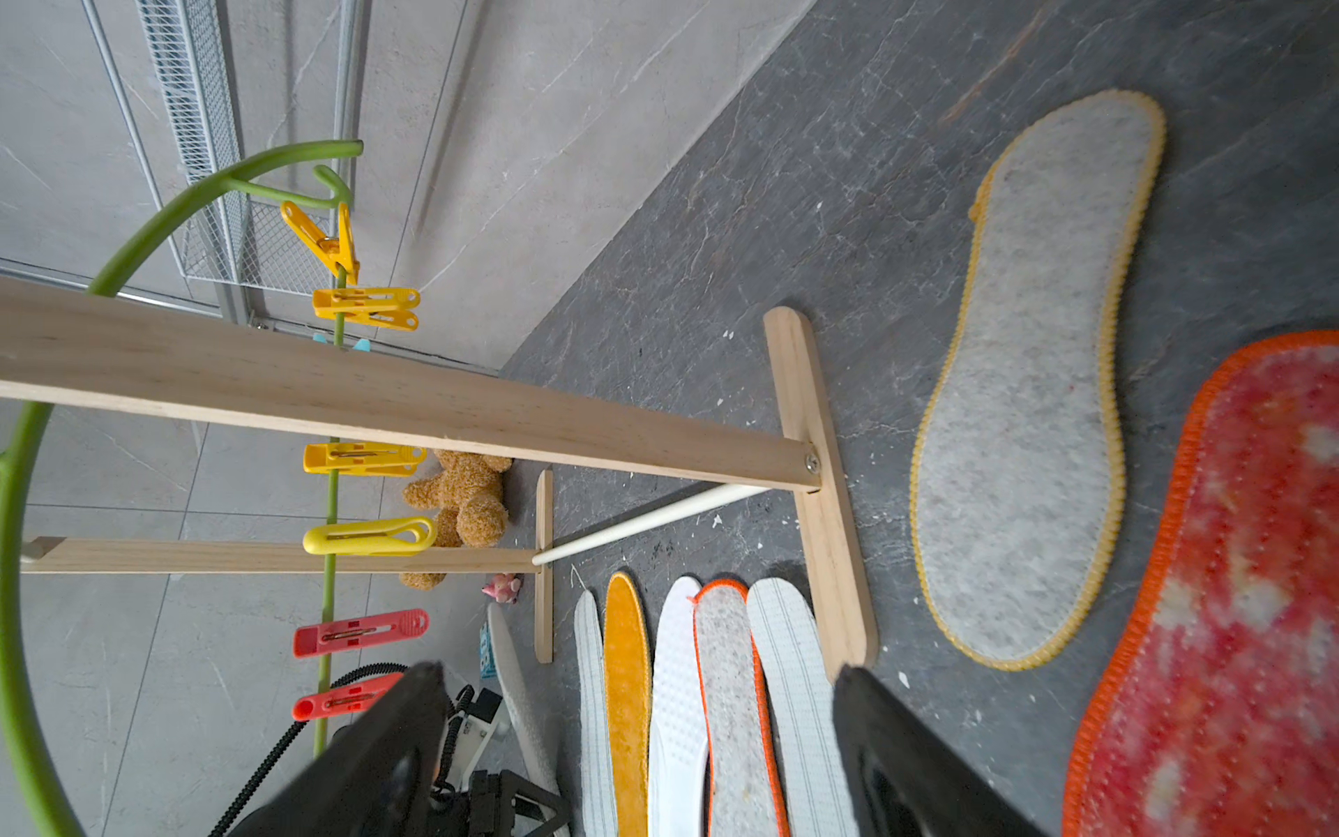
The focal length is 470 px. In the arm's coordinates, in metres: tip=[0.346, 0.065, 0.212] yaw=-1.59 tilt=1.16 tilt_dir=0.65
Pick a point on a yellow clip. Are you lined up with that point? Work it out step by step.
Yellow clip: at (346, 538)
Where the gripper would land, going straight down: (1020, 643)
Error right in the image ≈ -0.169 m
Error up in the image ≈ 0.038 m
Image right, in the arm's axes = (cos(yaw), sin(yaw)) = (cos(-1.59), sin(-1.59)) = (-0.019, -1.000)
Image up, in the arm's axes = (-sin(yaw), cos(yaw)) = (1.000, -0.019)
Move = error right × image right + error up × image up = -0.169 × (-0.019, -1.000) + 0.038 × (1.000, -0.019) = (0.041, 0.168) m
Target = tip + move = (0.346, 0.065) + (0.041, 0.168) = (0.387, 0.233) m
Distance to move = √(0.041² + 0.168²) = 0.173 m
Lined up (within 0.02 m)? 0.173 ≥ 0.02, so no
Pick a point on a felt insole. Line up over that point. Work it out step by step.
Felt insole: at (1020, 455)
Where the gripper would land, going straight down: (1020, 643)
Error right in the image ≈ 0.018 m
Error up in the image ≈ 0.072 m
Image right, in the arm's axes = (cos(yaw), sin(yaw)) = (cos(-1.59), sin(-1.59)) = (-0.019, -1.000)
Image up, in the arm's axes = (-sin(yaw), cos(yaw)) = (1.000, -0.019)
Move = error right × image right + error up × image up = 0.018 × (-0.019, -1.000) + 0.072 × (1.000, -0.019) = (0.072, -0.019) m
Target = tip + move = (0.346, 0.065) + (0.072, -0.019) = (0.418, 0.046) m
Distance to move = √(0.072² + (-0.019)²) = 0.074 m
Lined up before moving (within 0.02 m)? 0.074 ≥ 0.02, so no
